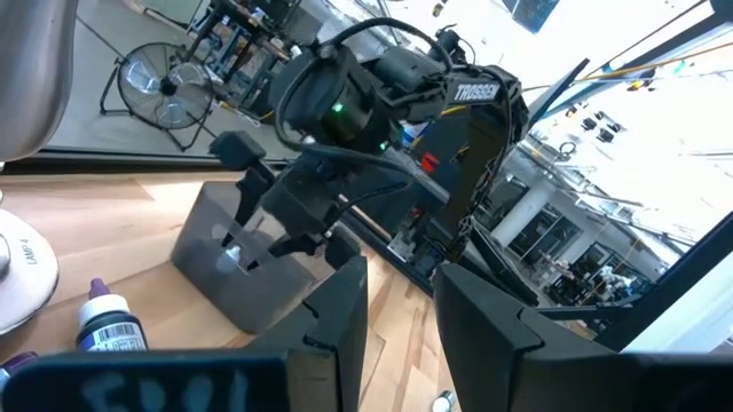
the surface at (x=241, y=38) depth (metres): 2.93
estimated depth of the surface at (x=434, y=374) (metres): 0.49
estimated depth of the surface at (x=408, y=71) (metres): 0.32
